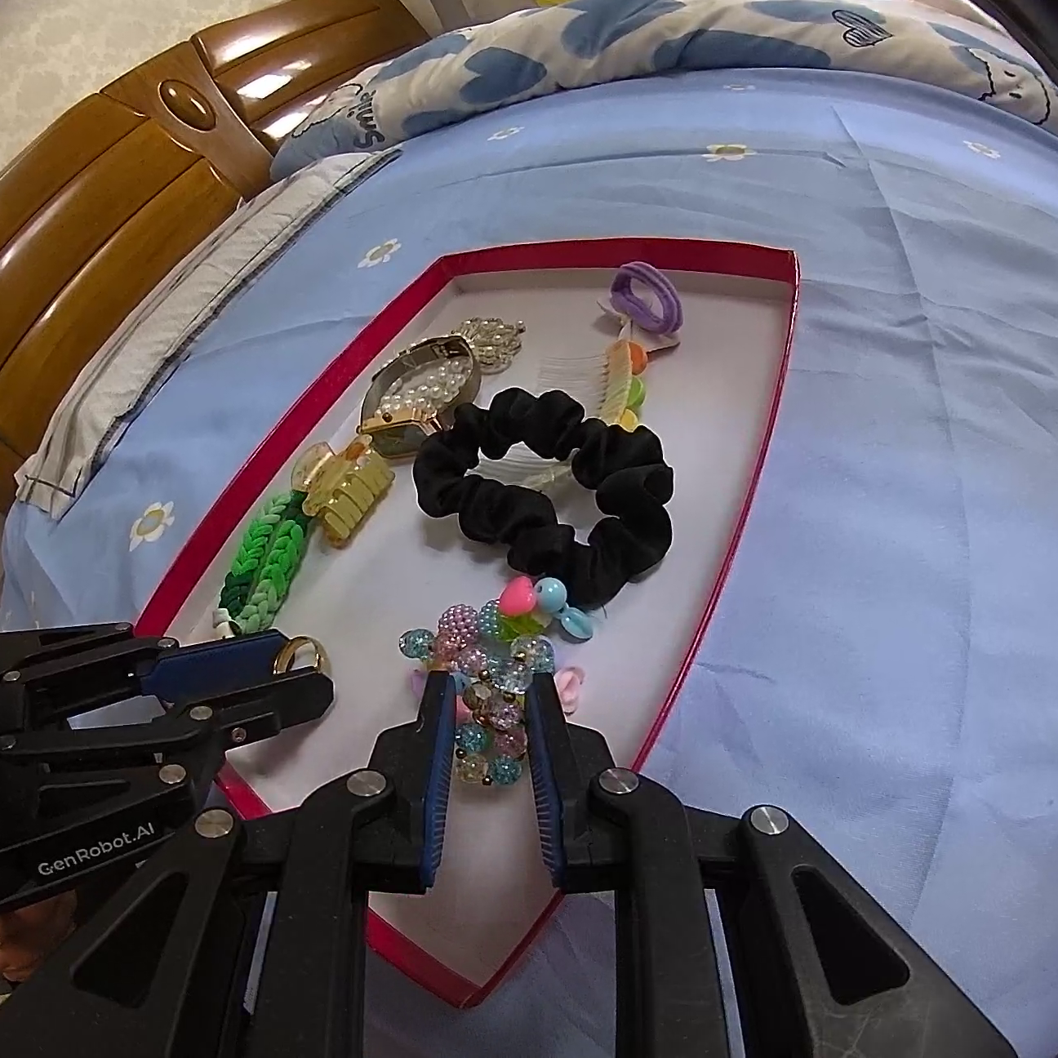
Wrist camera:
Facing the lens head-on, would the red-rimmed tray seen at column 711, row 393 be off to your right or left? left
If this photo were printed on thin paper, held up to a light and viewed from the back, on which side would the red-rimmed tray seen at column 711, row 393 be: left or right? left
